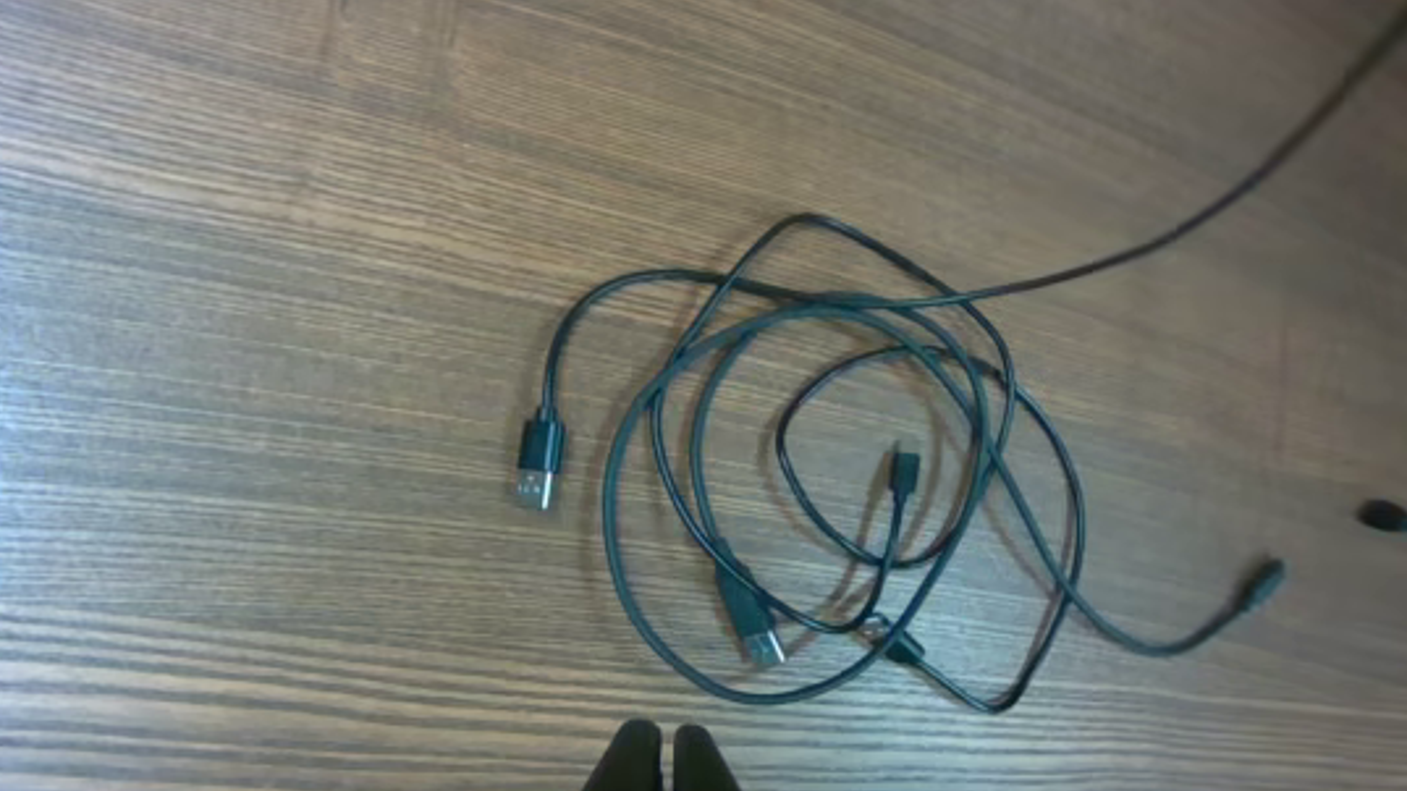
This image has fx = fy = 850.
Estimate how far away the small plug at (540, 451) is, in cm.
28.7
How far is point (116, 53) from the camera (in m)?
0.26
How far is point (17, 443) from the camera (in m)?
0.24
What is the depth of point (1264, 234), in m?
0.45
